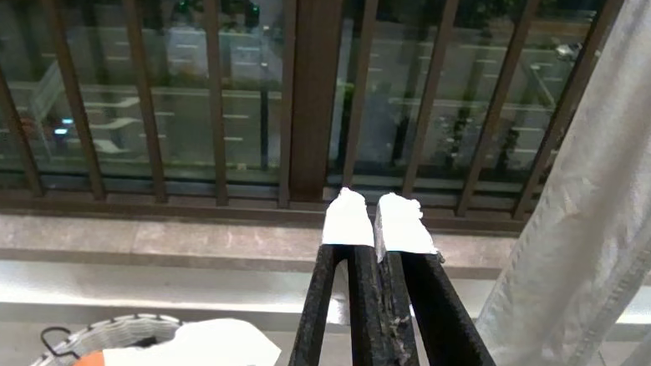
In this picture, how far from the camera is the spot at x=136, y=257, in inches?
43.9in
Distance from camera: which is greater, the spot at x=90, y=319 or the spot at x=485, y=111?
the spot at x=90, y=319
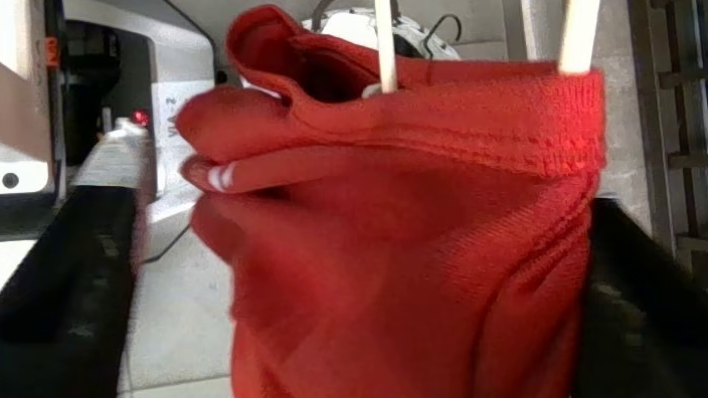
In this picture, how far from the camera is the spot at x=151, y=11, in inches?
39.1in
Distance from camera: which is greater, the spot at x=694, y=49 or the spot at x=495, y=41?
the spot at x=495, y=41
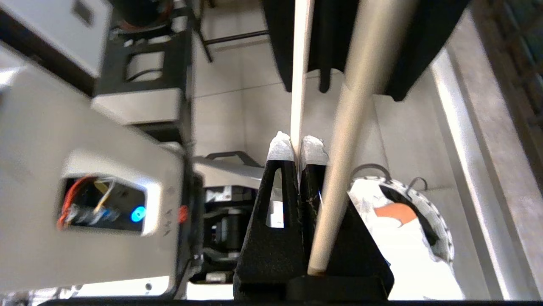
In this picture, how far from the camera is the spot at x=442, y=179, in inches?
42.6in
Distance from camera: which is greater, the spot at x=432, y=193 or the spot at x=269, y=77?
the spot at x=269, y=77
